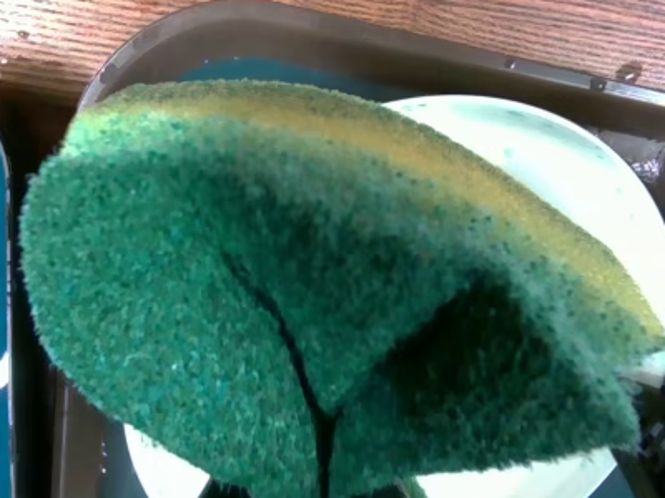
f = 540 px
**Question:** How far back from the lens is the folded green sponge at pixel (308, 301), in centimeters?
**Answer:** 6.3 cm

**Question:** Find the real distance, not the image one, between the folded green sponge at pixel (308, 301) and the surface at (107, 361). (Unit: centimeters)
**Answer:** 2.7 cm

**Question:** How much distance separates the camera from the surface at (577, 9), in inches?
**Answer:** 6.7 in

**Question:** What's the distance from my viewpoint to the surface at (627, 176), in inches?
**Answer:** 6.8 in

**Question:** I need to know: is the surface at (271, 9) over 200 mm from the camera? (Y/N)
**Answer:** N

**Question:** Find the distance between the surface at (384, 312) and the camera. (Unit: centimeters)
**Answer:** 6.3 cm

